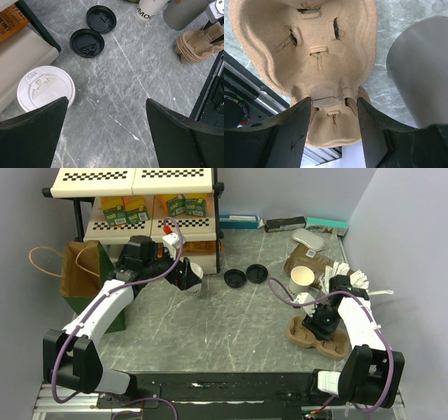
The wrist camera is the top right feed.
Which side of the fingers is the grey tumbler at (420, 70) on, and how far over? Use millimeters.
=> Right by 84 millimeters.
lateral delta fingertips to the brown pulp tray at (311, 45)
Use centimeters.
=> Left by 2.5 centimeters.
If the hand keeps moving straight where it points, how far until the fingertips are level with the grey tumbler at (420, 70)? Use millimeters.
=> Around 14 millimeters.
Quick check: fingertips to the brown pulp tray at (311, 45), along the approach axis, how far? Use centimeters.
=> Around 4.8 centimeters.
